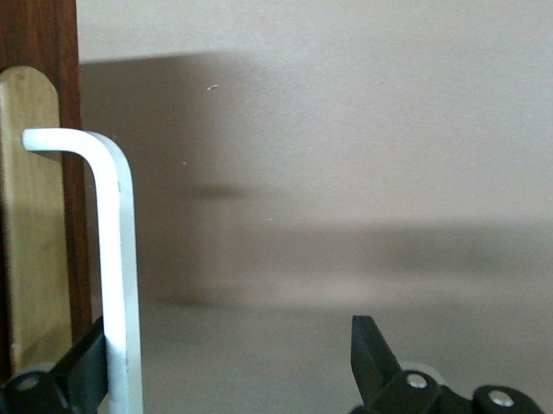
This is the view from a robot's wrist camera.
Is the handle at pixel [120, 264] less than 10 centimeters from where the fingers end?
yes
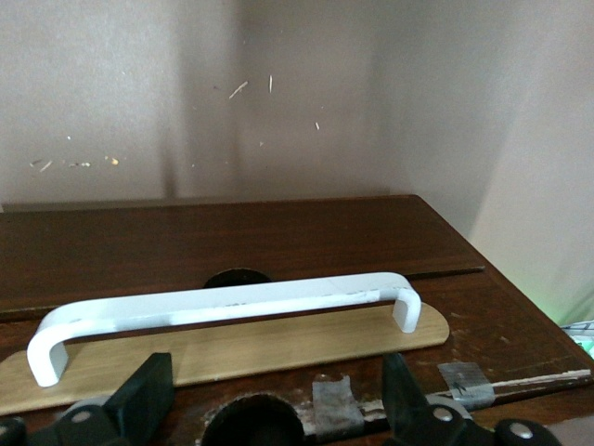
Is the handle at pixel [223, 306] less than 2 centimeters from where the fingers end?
no
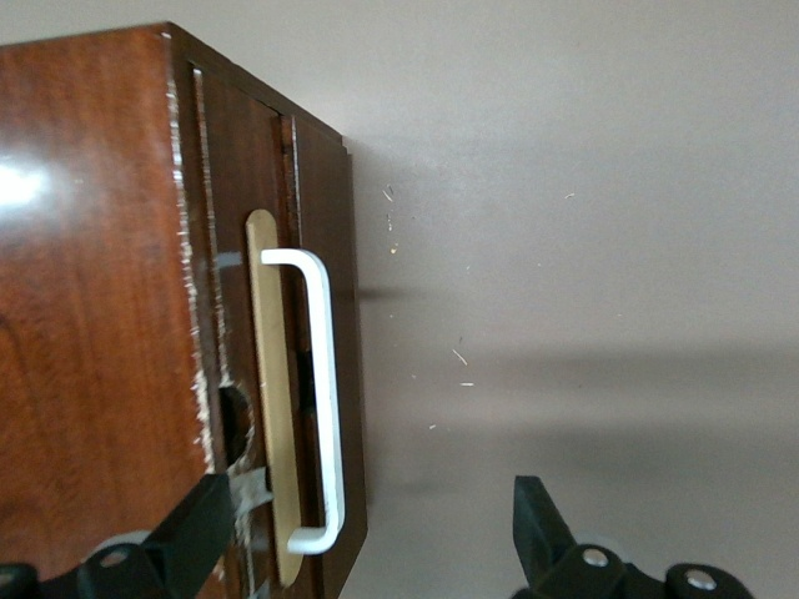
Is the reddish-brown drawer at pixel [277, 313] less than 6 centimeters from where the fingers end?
no
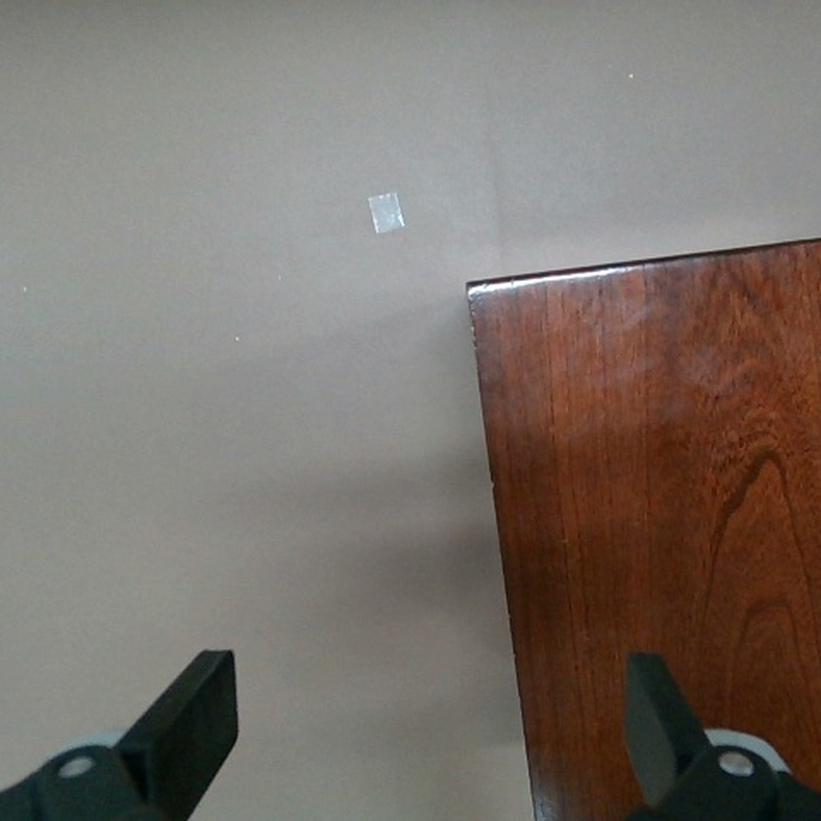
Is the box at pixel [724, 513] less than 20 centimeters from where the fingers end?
no
